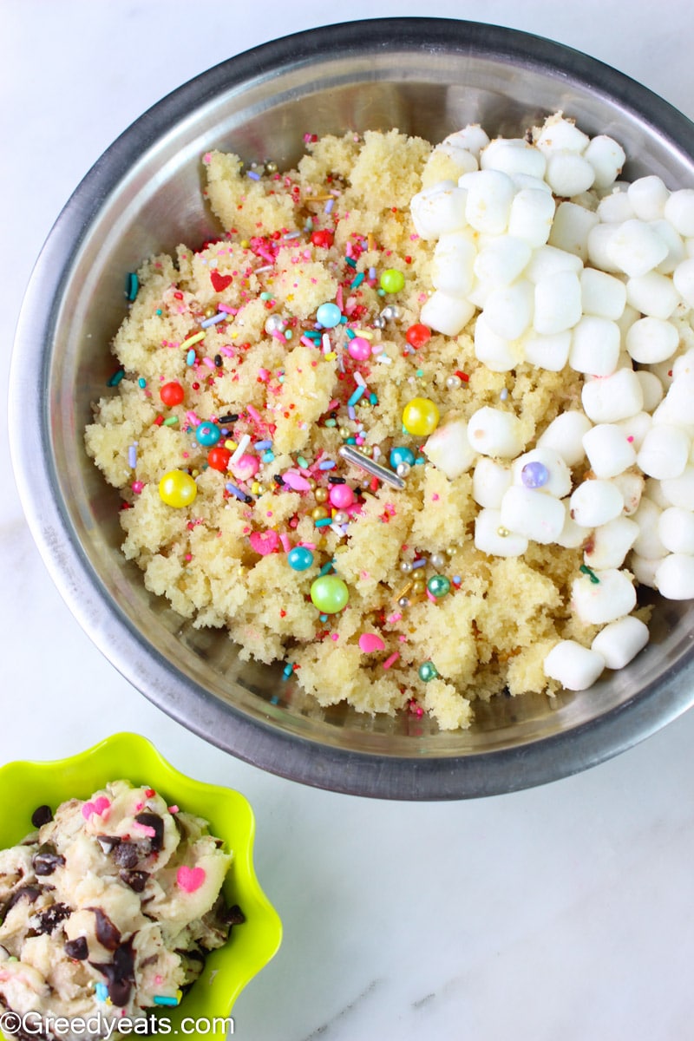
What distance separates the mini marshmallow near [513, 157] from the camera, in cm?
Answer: 28.4
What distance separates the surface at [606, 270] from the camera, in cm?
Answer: 28.7
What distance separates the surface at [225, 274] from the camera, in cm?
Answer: 29.4
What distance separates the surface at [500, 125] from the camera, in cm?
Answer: 30.7
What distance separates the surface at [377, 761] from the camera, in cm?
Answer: 26.6
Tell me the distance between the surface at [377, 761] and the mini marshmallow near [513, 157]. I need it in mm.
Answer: 130
